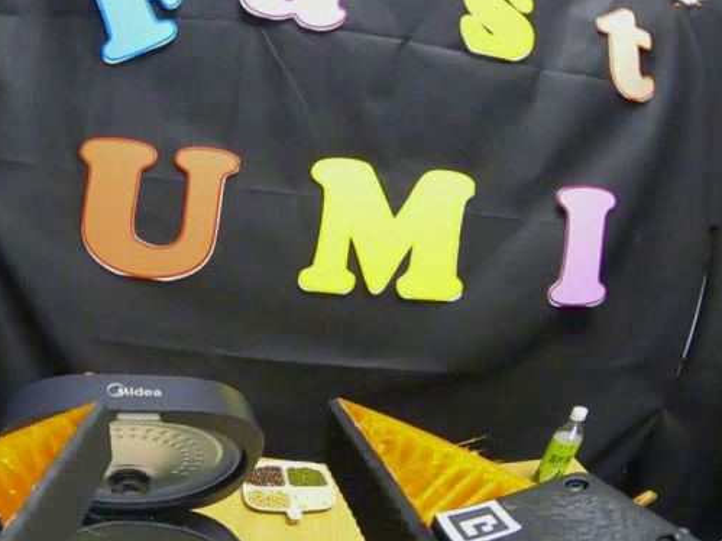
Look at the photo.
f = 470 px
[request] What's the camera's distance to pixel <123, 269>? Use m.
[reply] Somewhere near 0.783 m.
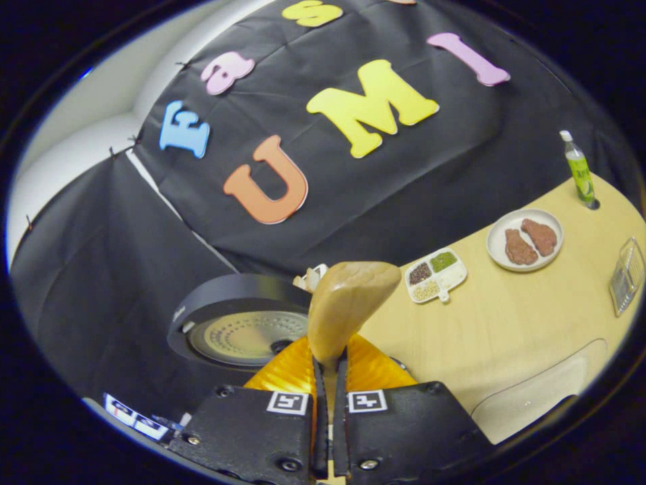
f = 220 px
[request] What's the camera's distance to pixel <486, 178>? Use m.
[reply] Somewhere near 0.517 m.
